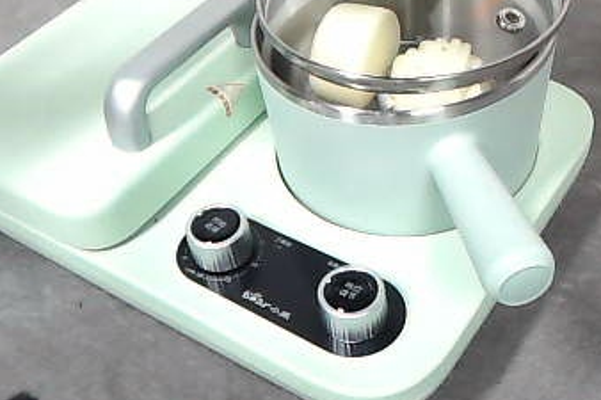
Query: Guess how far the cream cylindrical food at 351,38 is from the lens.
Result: 16.9 inches
